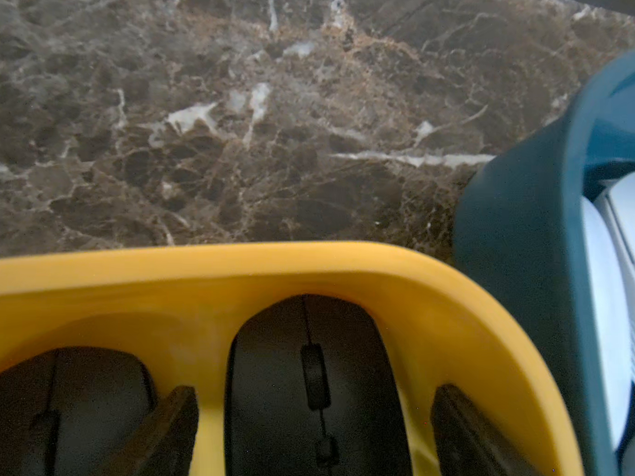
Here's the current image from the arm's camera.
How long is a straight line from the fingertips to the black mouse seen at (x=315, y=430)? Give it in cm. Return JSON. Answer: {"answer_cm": 0.7}
